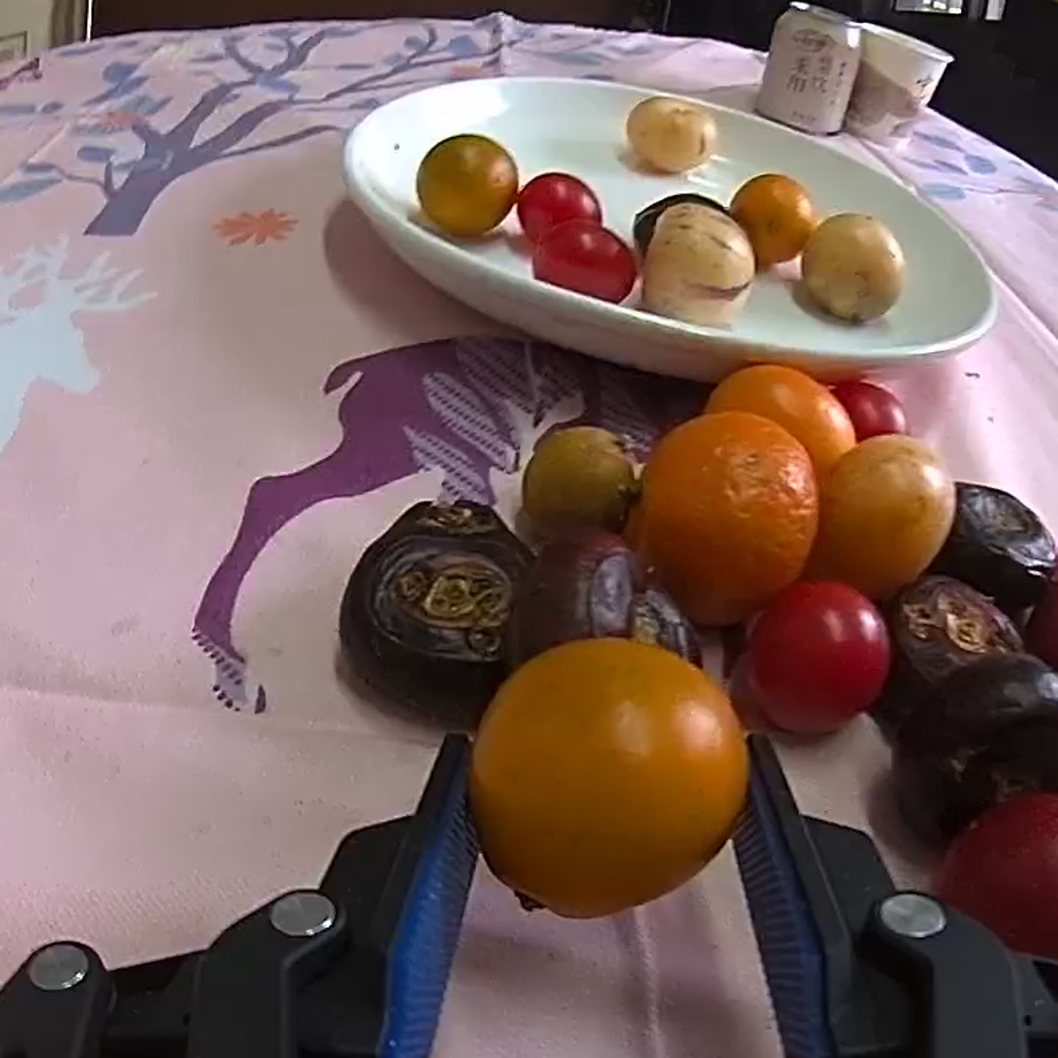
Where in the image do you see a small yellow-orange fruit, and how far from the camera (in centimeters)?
(611, 795), 9.6cm
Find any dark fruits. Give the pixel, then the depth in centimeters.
(988, 740), 13.5cm
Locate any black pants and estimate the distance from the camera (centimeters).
not in the image
